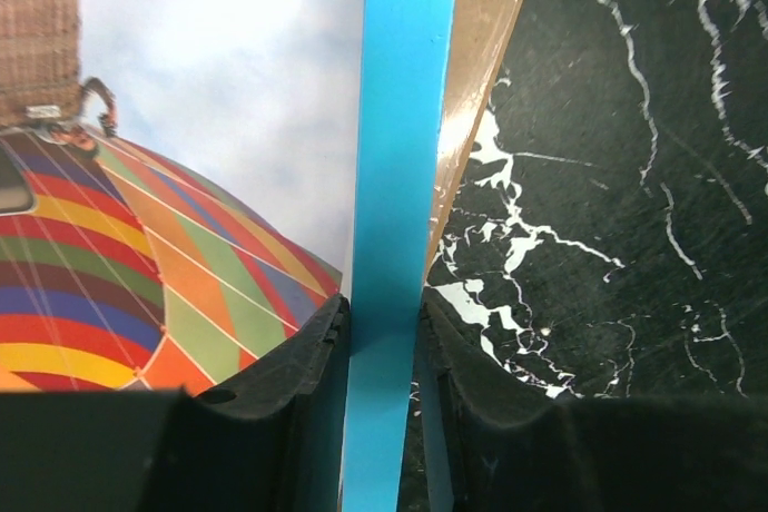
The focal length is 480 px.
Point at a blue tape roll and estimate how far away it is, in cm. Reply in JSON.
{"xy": [411, 2], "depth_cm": 10.4}
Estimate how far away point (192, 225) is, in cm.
17.6
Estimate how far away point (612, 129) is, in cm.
17.7
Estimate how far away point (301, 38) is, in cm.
15.2
